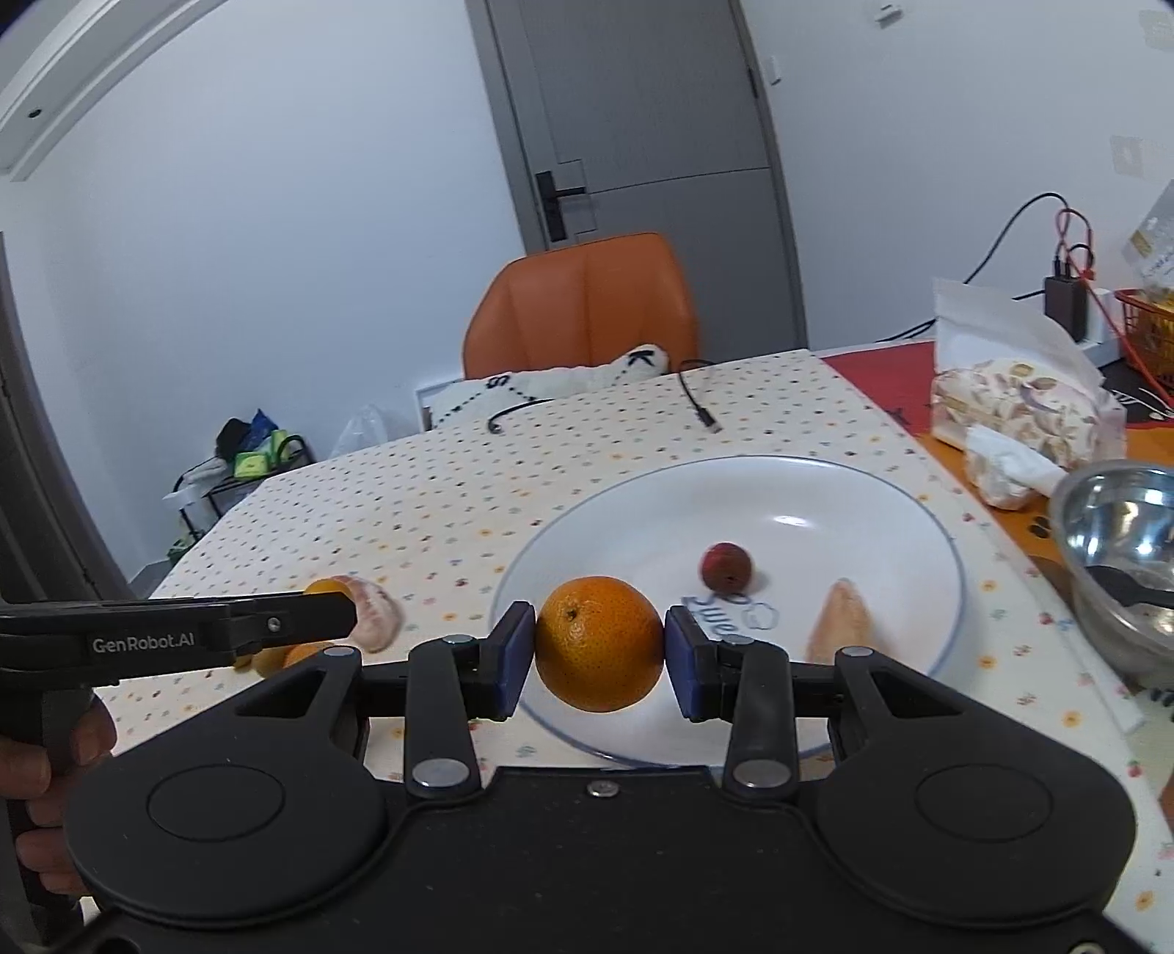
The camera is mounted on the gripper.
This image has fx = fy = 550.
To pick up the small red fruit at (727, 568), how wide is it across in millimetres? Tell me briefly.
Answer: The small red fruit at (727, 568) measures 25 millimetres across.
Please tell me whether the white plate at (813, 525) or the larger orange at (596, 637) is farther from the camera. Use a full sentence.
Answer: Checking the white plate at (813, 525) against the larger orange at (596, 637), the farther from the camera turns out to be the white plate.
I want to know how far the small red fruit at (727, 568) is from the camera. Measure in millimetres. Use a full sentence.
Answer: The small red fruit at (727, 568) is at a depth of 249 millimetres.
